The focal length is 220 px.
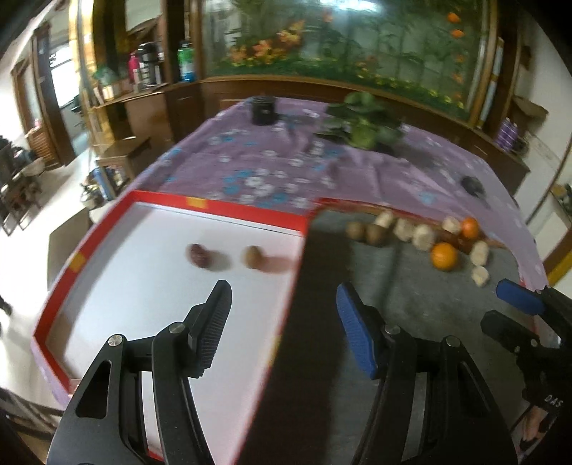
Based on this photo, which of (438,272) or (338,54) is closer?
(438,272)

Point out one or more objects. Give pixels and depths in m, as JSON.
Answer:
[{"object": "brown round fruit", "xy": [252, 257], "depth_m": 0.202}, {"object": "potted plant", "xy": [365, 123], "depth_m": 0.363}, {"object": "dark red date", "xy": [198, 255], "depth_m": 0.205}, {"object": "grey tray", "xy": [411, 304], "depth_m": 0.193}, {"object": "white tray", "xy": [142, 286], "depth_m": 0.192}, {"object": "black container", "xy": [263, 110], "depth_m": 0.443}]

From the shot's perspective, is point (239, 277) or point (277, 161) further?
point (277, 161)

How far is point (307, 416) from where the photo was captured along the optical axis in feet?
0.412

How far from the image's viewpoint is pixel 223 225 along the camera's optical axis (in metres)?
0.252

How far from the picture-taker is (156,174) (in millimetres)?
323

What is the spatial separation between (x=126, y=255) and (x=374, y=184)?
36.9cm

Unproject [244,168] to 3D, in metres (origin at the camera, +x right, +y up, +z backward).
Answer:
(-0.064, 0.106, -0.345)

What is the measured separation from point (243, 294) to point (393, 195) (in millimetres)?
268

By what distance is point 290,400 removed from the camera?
13.5 cm

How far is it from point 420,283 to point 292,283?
5.99 inches

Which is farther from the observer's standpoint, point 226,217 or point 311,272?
point 226,217

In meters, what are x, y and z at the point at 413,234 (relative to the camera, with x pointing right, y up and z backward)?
(0.160, -0.002, -0.238)

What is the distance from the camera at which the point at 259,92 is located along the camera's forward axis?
1132mm

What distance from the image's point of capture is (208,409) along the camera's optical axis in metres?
0.123

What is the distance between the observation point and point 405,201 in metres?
0.305

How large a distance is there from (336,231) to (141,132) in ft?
5.555

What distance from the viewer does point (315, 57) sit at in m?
0.979
